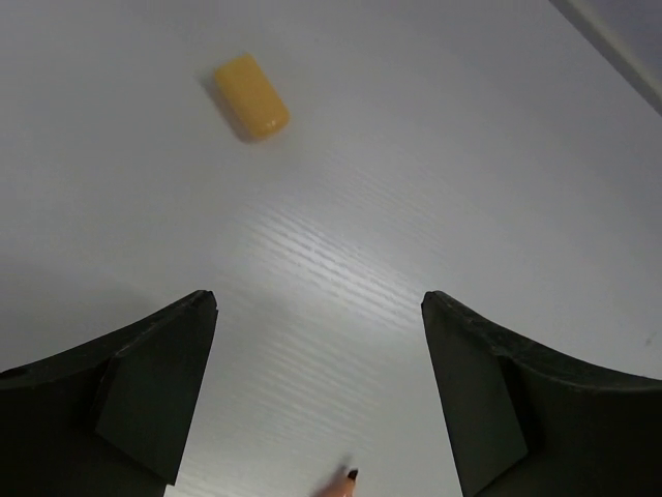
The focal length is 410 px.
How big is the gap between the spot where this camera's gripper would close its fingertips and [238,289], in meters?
0.075

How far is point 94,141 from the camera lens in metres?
0.188

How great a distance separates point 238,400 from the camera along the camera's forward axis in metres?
0.208

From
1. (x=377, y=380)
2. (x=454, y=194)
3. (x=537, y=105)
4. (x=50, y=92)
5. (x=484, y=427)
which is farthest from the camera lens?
(x=537, y=105)

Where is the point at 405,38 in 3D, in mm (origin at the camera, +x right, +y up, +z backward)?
(46, 138, -258)

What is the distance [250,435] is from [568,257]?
0.849 feet

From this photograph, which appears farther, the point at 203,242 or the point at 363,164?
the point at 363,164

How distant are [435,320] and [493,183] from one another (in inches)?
7.00

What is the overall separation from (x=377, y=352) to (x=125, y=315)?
0.137 m

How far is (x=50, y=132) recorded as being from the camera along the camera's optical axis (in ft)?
0.593

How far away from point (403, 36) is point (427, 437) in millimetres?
254

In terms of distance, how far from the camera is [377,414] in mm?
238

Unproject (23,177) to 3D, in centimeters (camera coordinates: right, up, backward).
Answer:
(-13.7, 3.4, -17.6)

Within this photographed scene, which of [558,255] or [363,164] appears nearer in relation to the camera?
[363,164]

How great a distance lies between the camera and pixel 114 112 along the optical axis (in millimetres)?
191

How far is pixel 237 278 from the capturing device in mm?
210

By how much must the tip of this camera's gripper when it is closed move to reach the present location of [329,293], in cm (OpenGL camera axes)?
(0.3, -0.6, -8.1)

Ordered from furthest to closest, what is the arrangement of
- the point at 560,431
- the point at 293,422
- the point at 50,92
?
the point at 293,422 → the point at 50,92 → the point at 560,431

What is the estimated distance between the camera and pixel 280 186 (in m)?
0.221

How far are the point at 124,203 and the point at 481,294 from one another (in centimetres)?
22.1

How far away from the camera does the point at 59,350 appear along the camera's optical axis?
17.9 cm

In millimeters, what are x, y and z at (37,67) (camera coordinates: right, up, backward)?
(-133, 84, -180)

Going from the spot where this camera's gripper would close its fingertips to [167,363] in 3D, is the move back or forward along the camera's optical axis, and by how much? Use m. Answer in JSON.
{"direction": "back", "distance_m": 0.039}

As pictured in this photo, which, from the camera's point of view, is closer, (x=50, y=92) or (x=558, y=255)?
(x=50, y=92)

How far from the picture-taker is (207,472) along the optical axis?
0.201 meters

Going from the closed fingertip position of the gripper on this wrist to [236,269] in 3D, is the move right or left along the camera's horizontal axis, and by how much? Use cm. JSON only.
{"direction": "left", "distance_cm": 4.5}

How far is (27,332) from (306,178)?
151mm
